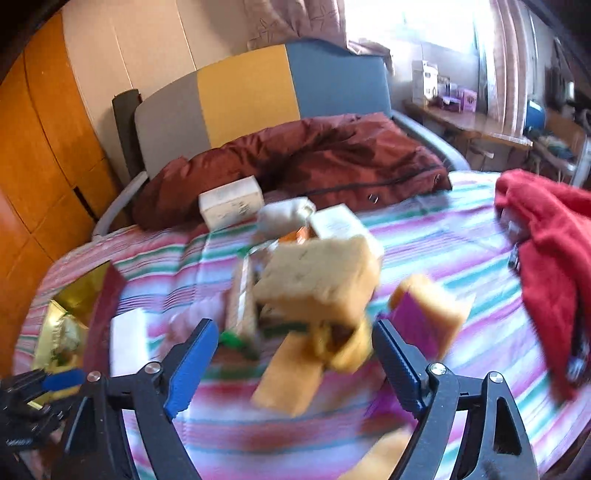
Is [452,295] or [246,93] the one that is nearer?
[452,295]

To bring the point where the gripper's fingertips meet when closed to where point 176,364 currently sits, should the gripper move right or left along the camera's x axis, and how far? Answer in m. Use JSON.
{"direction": "left", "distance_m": 0.046}

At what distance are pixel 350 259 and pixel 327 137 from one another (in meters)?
0.274

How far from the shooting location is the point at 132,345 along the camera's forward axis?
0.213m

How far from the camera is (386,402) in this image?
146mm

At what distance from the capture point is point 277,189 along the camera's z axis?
40.0 cm

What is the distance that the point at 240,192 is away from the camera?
12.87 inches

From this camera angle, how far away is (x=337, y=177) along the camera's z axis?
1.078ft

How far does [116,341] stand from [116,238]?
346 millimetres

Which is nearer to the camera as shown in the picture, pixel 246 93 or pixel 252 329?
pixel 252 329

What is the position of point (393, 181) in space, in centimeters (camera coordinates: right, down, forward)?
(15.8, -12.5, 32.7)

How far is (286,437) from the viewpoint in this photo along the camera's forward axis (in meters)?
0.151

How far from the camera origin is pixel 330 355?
149 millimetres

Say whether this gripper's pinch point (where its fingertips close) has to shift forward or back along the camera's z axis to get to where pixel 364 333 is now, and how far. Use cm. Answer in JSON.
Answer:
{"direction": "forward", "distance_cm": 2.6}

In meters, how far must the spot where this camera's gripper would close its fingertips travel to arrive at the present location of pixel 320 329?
0.034

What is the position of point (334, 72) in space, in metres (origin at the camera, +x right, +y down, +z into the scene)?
(0.147, -0.682, 0.615)

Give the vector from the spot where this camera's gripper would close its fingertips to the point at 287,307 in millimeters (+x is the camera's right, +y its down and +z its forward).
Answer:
(-6, -4, 22)

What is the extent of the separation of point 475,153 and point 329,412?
1.053 metres

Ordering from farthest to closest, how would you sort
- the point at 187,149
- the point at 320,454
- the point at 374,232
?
the point at 187,149 > the point at 374,232 > the point at 320,454

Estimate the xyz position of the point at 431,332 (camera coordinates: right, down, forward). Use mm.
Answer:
(107, 57, 147)

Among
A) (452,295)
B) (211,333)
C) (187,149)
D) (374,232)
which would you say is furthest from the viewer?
(187,149)

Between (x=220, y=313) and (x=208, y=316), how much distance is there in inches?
0.49

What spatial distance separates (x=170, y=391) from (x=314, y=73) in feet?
3.018

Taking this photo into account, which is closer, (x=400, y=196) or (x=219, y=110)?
(x=400, y=196)

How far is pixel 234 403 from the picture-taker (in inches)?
6.97

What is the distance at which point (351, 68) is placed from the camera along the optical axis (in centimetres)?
59.8

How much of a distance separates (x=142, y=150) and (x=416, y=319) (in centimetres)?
114.4
